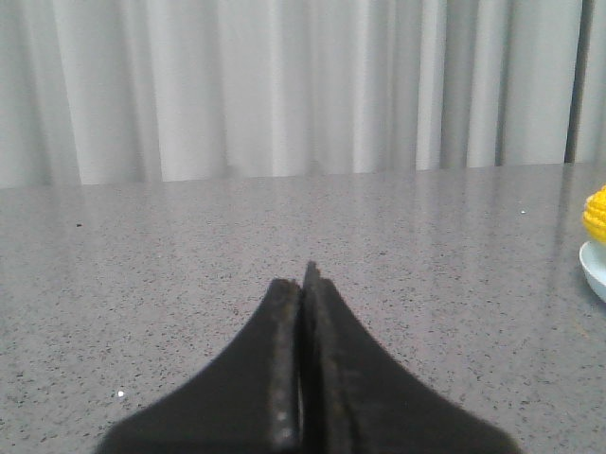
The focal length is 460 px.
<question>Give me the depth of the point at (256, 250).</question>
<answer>45.5 centimeters</answer>
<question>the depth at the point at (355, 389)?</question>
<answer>7.0 centimeters</answer>
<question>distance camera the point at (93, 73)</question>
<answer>70.5 centimeters</answer>
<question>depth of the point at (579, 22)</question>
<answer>72.4 centimeters</answer>
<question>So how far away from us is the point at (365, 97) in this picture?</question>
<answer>73.5 centimeters</answer>
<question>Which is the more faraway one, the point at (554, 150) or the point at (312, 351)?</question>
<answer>the point at (554, 150)</answer>
